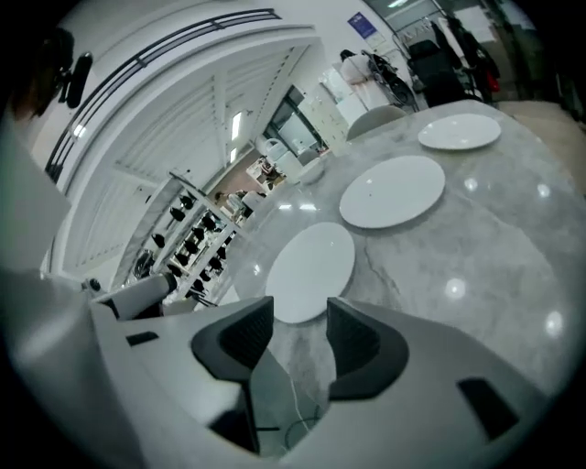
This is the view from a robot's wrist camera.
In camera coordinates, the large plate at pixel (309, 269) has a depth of 0.173 m.
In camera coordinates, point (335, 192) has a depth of 0.283 m.
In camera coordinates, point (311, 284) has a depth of 0.155 m.
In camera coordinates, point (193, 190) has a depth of 1.116 m.
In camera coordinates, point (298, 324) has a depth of 0.135 m.
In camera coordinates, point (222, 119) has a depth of 2.188 m.
